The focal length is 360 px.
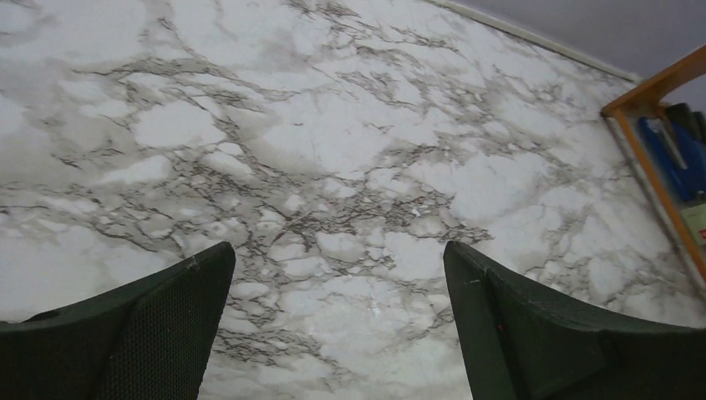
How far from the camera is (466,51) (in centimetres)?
47.0

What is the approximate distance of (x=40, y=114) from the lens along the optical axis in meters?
0.218

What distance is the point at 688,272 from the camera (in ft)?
1.652

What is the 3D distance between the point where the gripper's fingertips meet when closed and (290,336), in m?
0.114

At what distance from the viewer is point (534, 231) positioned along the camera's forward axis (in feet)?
1.267

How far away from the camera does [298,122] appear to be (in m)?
0.304

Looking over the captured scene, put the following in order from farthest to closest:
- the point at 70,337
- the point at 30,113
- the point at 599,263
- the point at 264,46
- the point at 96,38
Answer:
the point at 599,263
the point at 264,46
the point at 96,38
the point at 30,113
the point at 70,337

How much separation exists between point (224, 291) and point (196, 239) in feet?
0.351

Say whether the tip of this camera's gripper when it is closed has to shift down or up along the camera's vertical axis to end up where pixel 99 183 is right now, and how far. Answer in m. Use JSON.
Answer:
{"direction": "up", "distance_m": 0.031}

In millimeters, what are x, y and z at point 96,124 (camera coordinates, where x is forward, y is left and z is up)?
(231, 167, 52)

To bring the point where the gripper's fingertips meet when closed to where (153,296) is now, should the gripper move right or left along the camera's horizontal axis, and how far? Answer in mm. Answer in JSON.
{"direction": "left", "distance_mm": 43}

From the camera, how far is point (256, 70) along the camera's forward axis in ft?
1.000

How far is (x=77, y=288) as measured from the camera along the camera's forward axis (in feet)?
0.635

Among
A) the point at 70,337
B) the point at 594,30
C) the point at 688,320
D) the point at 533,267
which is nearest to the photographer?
the point at 70,337

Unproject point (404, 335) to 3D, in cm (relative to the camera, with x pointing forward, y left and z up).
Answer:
(27.0, -3.6, -9.8)

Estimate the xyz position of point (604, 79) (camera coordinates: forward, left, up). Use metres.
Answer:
(0.643, -0.446, 0.225)

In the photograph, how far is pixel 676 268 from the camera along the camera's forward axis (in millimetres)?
492

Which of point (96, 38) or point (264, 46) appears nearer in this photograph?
point (96, 38)

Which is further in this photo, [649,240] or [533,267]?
[649,240]

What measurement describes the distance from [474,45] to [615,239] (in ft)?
1.021

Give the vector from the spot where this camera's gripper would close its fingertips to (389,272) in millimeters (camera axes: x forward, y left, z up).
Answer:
(137, -33, -35)

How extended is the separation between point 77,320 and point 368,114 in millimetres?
301

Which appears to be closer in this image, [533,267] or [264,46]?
[264,46]

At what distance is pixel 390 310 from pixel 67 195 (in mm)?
222

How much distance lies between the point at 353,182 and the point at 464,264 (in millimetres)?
189

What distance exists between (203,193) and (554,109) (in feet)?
1.611

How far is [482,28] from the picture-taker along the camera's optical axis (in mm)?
513
